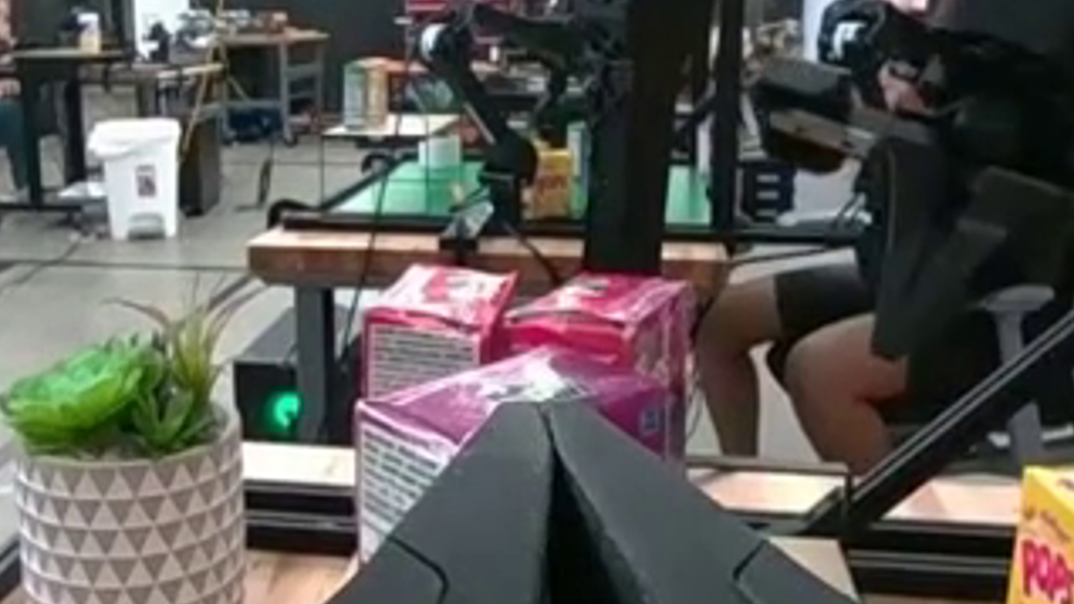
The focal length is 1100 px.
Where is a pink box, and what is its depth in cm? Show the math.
Location: (433, 339)
Edges: (363, 332), (498, 332)
Apparent span = 498 - 363 = 135 px
Actual span ≈ 4.5 cm
Depth = focal length * actual span / apparent span = 1100 * 4.5 / 135 = 36.7 cm
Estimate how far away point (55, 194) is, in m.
6.297
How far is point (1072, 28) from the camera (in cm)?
35.7
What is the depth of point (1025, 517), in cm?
60.6
